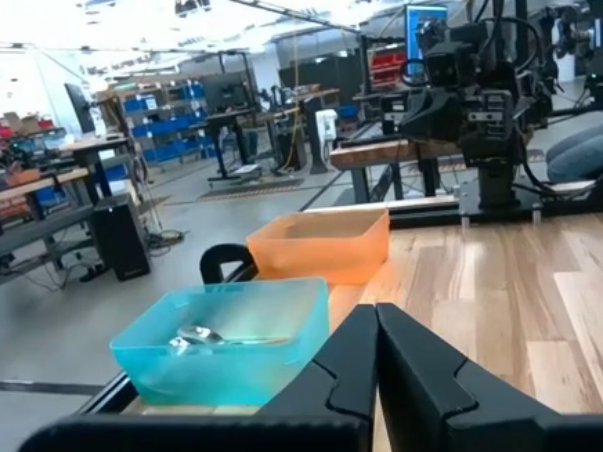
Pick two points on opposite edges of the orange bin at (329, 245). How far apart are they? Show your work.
Physical size ≈ 19.0 cm
Edges: (251, 252), (388, 246)
Apparent size = √((388 - 251)² + (252 - 246)²) = 137 px
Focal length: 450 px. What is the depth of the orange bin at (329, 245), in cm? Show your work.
Distance from the camera = focal length · physical size / apparent size = 450 · 19.0 / 137 = 62.4 cm
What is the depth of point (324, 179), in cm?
498.5
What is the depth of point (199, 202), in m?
5.235
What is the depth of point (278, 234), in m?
0.708
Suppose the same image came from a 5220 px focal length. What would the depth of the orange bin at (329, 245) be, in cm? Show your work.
Distance from the camera = focal length · physical size / apparent size = 5220 · 19.0 / 137 = 723.9 cm
